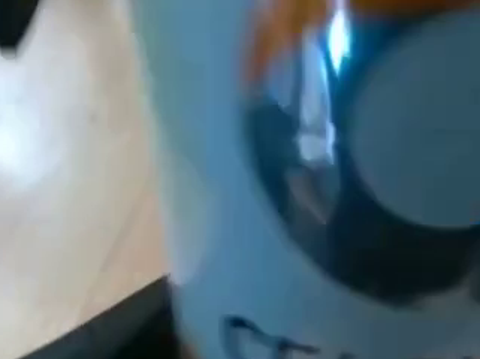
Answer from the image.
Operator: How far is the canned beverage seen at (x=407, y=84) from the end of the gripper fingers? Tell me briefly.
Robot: The distance separating the canned beverage seen at (x=407, y=84) from the fingertips is 69 millimetres.
